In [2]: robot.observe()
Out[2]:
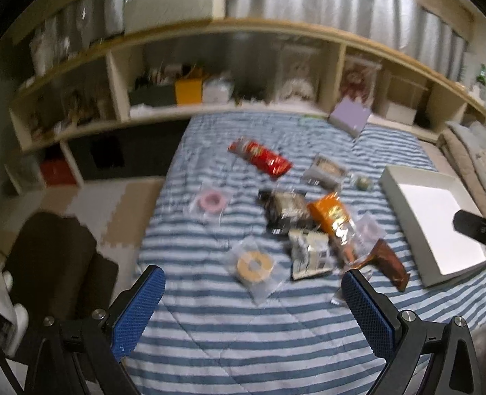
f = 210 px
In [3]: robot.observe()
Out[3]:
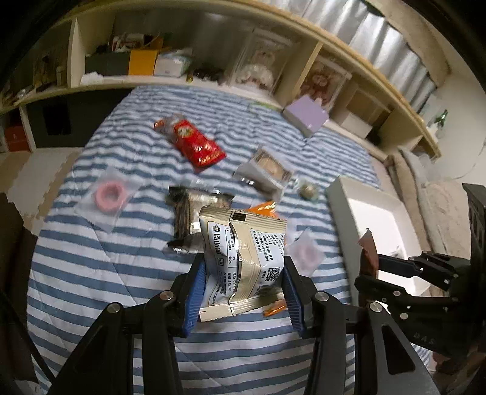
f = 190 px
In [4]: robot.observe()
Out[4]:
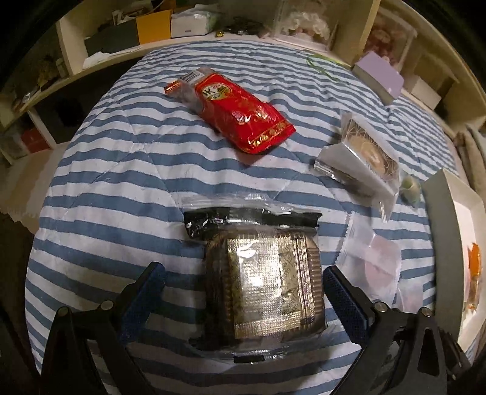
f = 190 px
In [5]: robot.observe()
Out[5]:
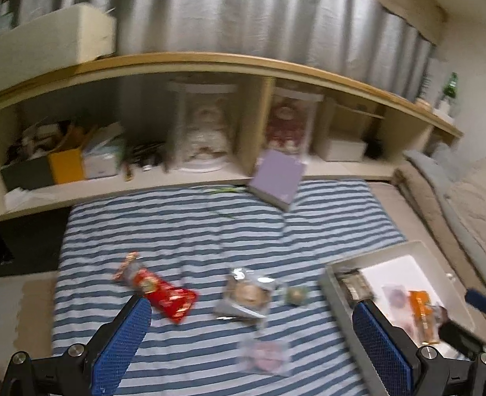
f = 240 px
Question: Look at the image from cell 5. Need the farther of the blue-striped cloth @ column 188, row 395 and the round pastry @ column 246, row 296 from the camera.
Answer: round pastry

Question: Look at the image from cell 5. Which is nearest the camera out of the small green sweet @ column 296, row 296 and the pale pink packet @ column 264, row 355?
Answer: pale pink packet

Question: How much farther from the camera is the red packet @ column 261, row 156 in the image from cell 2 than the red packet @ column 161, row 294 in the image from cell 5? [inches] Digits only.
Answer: 5.0

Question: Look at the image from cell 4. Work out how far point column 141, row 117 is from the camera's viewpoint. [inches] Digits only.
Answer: 5.5

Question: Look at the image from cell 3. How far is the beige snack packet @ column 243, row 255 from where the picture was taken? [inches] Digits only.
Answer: 3.9

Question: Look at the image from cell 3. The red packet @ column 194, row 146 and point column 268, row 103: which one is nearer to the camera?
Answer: red packet @ column 194, row 146

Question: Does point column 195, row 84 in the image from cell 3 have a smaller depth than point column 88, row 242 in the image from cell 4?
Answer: No.

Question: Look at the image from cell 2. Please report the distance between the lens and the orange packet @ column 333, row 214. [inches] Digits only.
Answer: 14.5

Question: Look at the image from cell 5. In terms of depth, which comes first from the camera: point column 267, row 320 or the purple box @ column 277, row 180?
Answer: point column 267, row 320

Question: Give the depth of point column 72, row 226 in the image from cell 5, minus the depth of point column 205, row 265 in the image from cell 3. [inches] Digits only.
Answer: 12.6

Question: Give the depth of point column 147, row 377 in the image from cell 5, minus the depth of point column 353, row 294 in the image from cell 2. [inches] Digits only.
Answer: 6.0

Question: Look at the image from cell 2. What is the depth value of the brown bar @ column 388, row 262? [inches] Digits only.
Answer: 12.5

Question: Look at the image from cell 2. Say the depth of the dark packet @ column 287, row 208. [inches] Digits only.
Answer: 15.0

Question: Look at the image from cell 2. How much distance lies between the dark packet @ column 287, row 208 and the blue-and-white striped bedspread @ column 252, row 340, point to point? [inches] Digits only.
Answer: 8.7

